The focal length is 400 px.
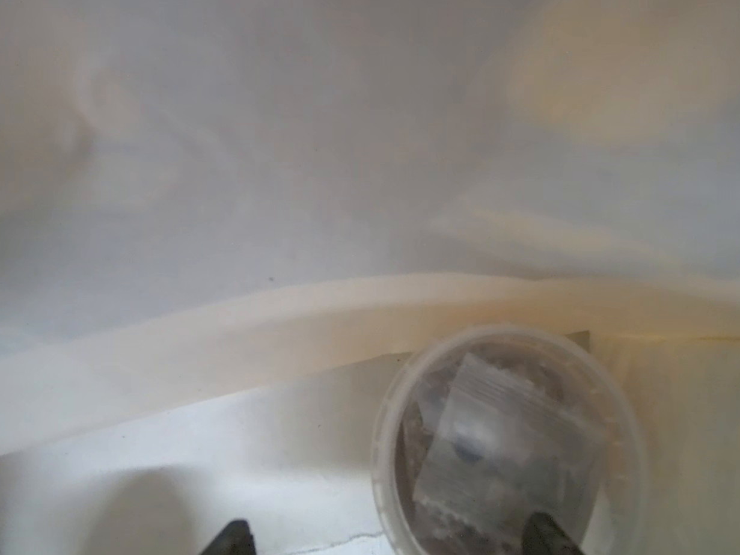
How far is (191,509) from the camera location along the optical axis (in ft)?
0.50

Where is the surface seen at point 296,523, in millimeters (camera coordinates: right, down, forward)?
(-28, 88, 150)

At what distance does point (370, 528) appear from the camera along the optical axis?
0.15 metres

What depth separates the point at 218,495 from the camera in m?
0.15

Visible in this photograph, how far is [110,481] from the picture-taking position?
15.7cm

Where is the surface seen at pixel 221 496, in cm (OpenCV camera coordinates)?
(-5.7, 8.0, 15.4)

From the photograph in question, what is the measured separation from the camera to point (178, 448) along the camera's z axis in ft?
0.52

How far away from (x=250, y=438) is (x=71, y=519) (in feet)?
0.24

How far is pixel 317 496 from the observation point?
0.15 meters

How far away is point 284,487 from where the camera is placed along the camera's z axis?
0.506 feet

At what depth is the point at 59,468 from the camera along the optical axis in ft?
0.53

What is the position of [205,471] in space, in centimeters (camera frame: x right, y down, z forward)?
(-6.5, 7.1, 15.7)

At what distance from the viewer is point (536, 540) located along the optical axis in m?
0.08
